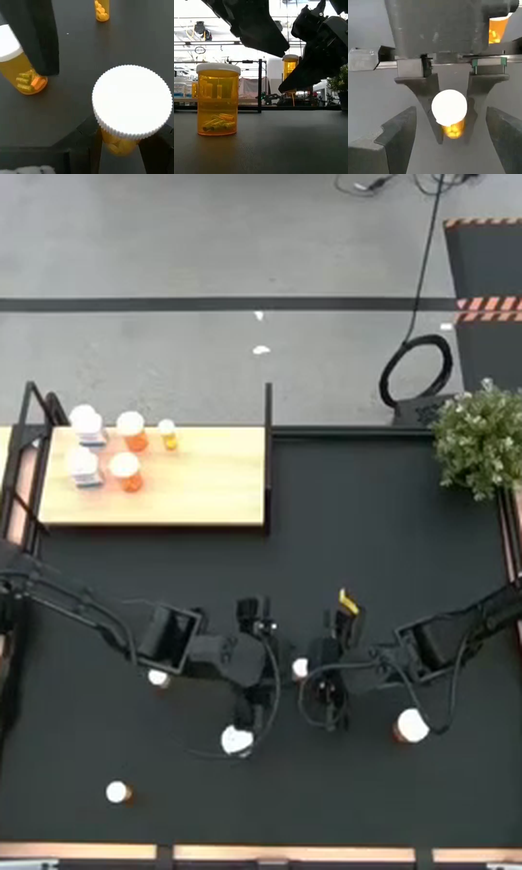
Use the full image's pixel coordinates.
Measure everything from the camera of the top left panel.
(1) need width of the orange white-capped bottle near (131,104)
Solution: 1.1 in or so.
(2) please estimate depth for the orange white-capped bottle near (131,104)
Solution: Its depth is about 2.2 in.
